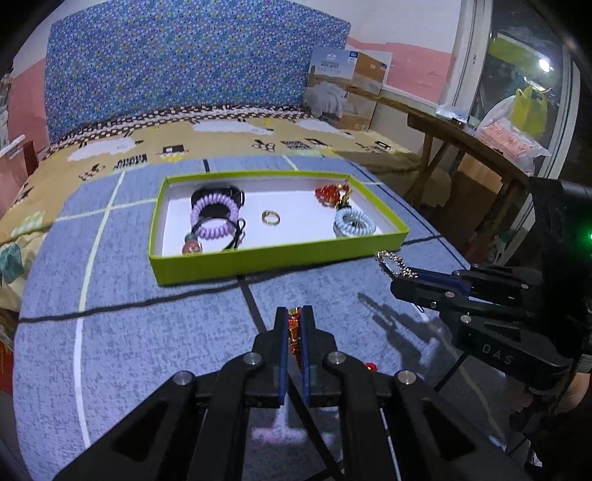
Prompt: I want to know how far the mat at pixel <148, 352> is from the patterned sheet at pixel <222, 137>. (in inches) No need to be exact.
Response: 31

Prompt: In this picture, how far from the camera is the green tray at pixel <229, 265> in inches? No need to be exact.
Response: 7

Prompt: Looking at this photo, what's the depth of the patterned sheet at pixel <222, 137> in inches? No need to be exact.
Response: 28

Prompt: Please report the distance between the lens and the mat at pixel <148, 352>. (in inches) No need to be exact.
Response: 5

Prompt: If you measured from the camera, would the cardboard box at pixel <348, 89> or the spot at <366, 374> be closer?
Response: spot at <366, 374>

